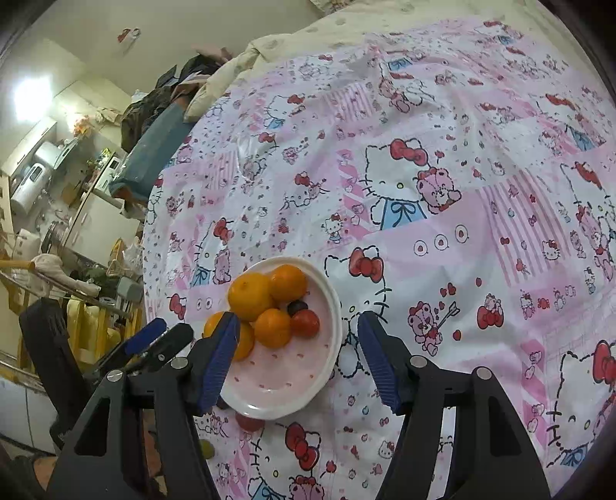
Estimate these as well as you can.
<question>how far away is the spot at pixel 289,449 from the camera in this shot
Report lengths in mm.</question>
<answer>Approximately 198 mm.</answer>
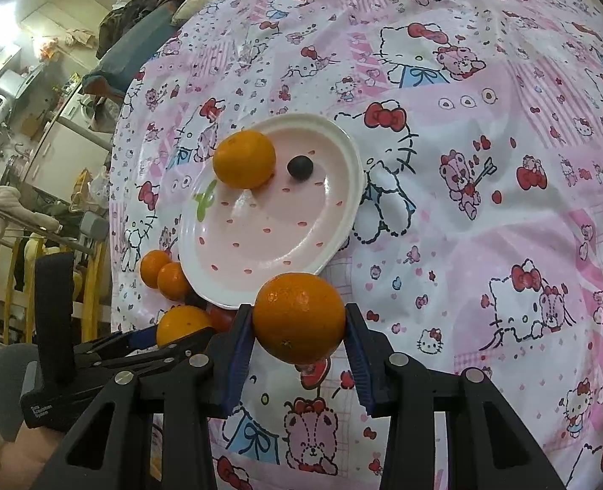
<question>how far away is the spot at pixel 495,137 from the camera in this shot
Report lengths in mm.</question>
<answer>Approximately 153 mm.</answer>
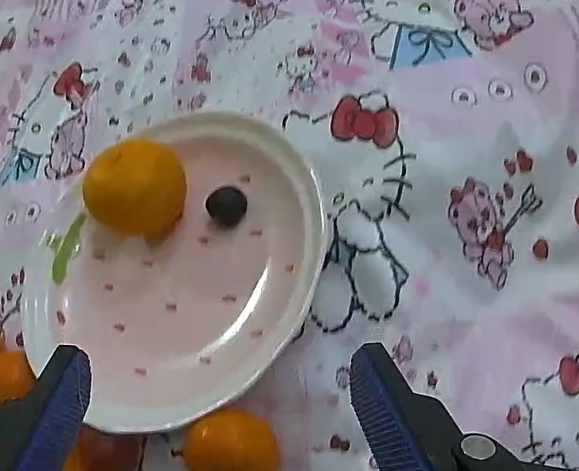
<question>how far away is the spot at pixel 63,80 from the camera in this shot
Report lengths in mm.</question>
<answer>Approximately 390 mm.</answer>
